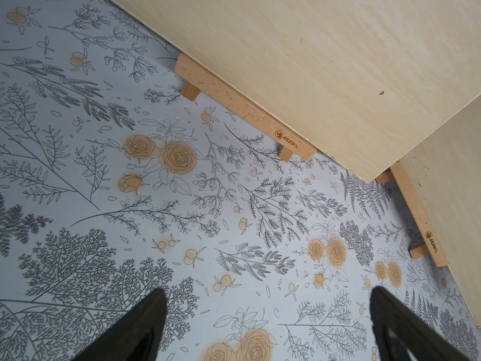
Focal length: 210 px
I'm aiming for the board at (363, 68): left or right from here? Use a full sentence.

The board at (363, 68) is positioned to the gripper's right.

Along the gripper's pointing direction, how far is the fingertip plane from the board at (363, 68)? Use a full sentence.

The approach-axis offset between the TCP and the board at (363, 68) is 19.4 centimeters.

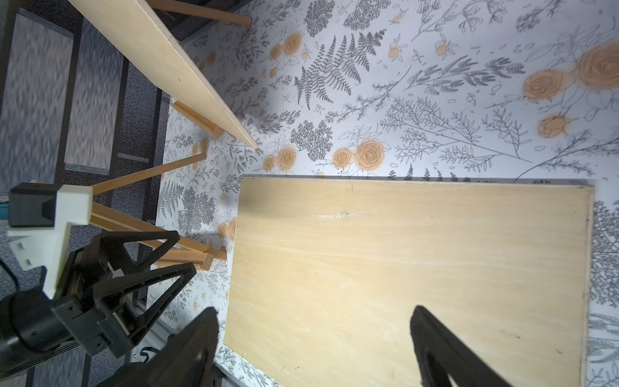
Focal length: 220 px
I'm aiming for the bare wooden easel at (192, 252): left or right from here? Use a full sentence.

The bare wooden easel at (192, 252) is positioned to the gripper's left.

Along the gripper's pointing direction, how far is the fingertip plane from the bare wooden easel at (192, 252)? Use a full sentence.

The approach-axis offset between the TCP and the bare wooden easel at (192, 252) is 25.3 centimeters.

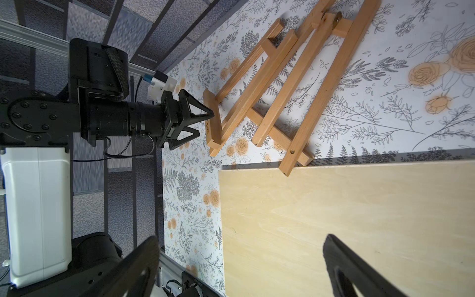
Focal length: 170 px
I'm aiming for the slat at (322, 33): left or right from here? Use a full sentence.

The slat at (322, 33) is positioned to the gripper's right.

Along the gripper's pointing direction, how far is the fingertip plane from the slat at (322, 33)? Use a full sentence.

The approach-axis offset between the TCP and the slat at (322, 33) is 24.8 centimeters.

